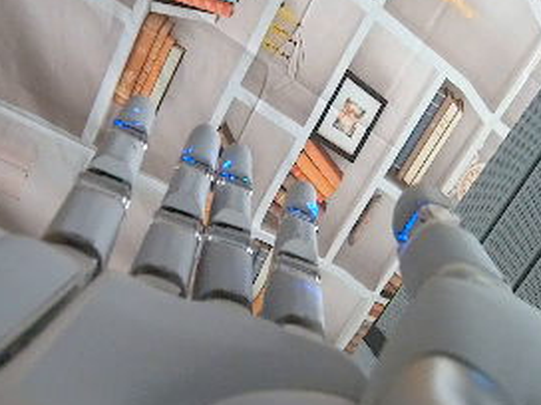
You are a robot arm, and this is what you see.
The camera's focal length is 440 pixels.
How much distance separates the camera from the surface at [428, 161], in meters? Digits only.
0.799
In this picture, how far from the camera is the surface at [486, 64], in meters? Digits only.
0.755
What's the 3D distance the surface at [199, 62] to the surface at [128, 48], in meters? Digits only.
0.098
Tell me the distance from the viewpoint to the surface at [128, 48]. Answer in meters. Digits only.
0.586
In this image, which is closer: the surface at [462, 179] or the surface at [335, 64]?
surface at [335, 64]
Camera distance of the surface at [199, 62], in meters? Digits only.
0.621
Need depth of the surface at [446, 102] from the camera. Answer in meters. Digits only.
0.761
